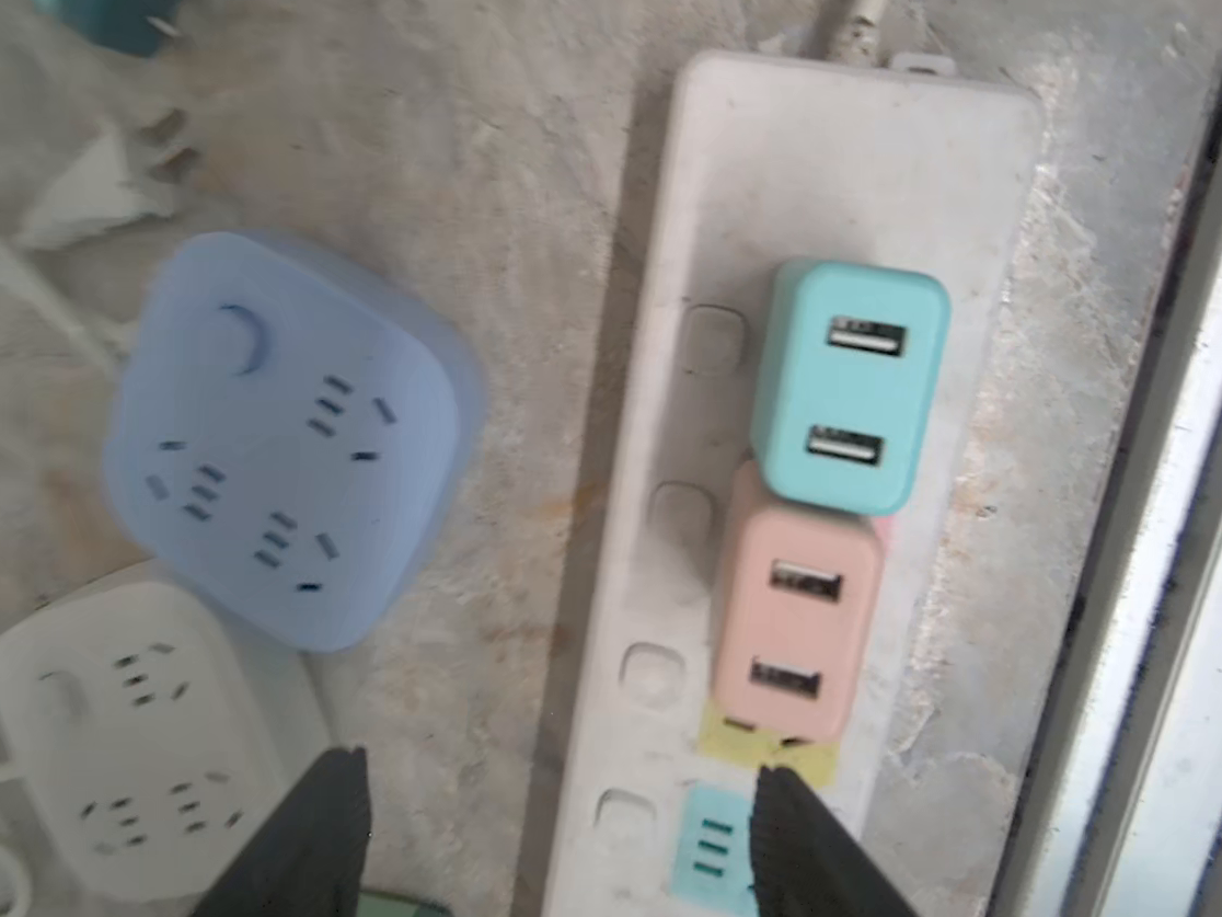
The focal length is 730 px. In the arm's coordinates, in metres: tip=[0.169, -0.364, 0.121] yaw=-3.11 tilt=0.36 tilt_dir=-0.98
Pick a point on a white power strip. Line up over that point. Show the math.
White power strip: at (828, 165)
Spot straight below the gripper: (624, 513)
Gap right in the picture ≈ 0.045 m
Gap up in the picture ≈ 0.080 m
Picture right, in the arm's axes = (cos(yaw), sin(yaw)) = (cos(-3.11), sin(-3.11)) = (-1.000, -0.032)
Picture up, in the arm's axes = (-sin(yaw), cos(yaw)) = (0.032, -1.000)
Move = gap right × picture right + gap up × picture up = 0.045 × (-1.000, -0.032) + 0.080 × (0.032, -1.000) = (-0.042, -0.081) m
Goal = tip + move = (0.169, -0.364) + (-0.042, -0.081) = (0.127, -0.445) m
Distance to move = √((-0.042)² + (-0.081)²) = 0.091 m
Already lined up (within 0.02 m)? 0.091 ≥ 0.02, so no
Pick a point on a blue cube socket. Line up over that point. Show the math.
Blue cube socket: at (295, 437)
Spot straight below the gripper: (624, 513)
Gap right in the picture ≈ -0.091 m
Gap up in the picture ≈ 0.015 m
Picture right, in the arm's axes = (cos(yaw), sin(yaw)) = (cos(-3.11), sin(-3.11)) = (-1.000, -0.032)
Picture up, in the arm's axes = (-sin(yaw), cos(yaw)) = (0.032, -1.000)
Move = gap right × picture right + gap up × picture up = -0.091 × (-1.000, -0.032) + 0.015 × (0.032, -1.000) = (0.091, -0.012) m
Goal = tip + move = (0.169, -0.364) + (0.091, -0.012) = (0.260, -0.376) m
Distance to move = √(0.091² + (-0.012)²) = 0.092 m
Already lined up (within 0.02 m)? 0.092 ≥ 0.02, so no
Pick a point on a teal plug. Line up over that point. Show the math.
Teal plug: at (853, 388)
Spot straight below the gripper: (624, 513)
Gap right in the picture ≈ 0.043 m
Gap up in the picture ≈ 0.041 m
Picture right, in the arm's axes = (cos(yaw), sin(yaw)) = (cos(-3.11), sin(-3.11)) = (-1.000, -0.032)
Picture up, in the arm's axes = (-sin(yaw), cos(yaw)) = (0.032, -1.000)
Move = gap right × picture right + gap up × picture up = 0.043 × (-1.000, -0.032) + 0.041 × (0.032, -1.000) = (-0.042, -0.042) m
Goal = tip + move = (0.169, -0.364) + (-0.042, -0.042) = (0.127, -0.406) m
Distance to move = √((-0.042)² + (-0.042)²) = 0.059 m
Already lined up (within 0.02 m)? 0.059 ≥ 0.02, so no
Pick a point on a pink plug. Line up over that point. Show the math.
Pink plug: at (795, 626)
Spot straight below the gripper: (624, 513)
Gap right in the picture ≈ 0.036 m
Gap up in the picture ≈ -0.001 m
Picture right, in the arm's axes = (cos(yaw), sin(yaw)) = (cos(-3.11), sin(-3.11)) = (-1.000, -0.032)
Picture up, in the arm's axes = (-sin(yaw), cos(yaw)) = (0.032, -1.000)
Move = gap right × picture right + gap up × picture up = 0.036 × (-1.000, -0.032) + (-0.001) × (0.032, -1.000) = (-0.036, 0.000) m
Goal = tip + move = (0.169, -0.364) + (-0.036, 0.000) = (0.133, -0.364) m
Distance to move = √((-0.036)² + 0.000²) = 0.036 m
Already lined up (within 0.02 m)? 0.036 ≥ 0.02, so no
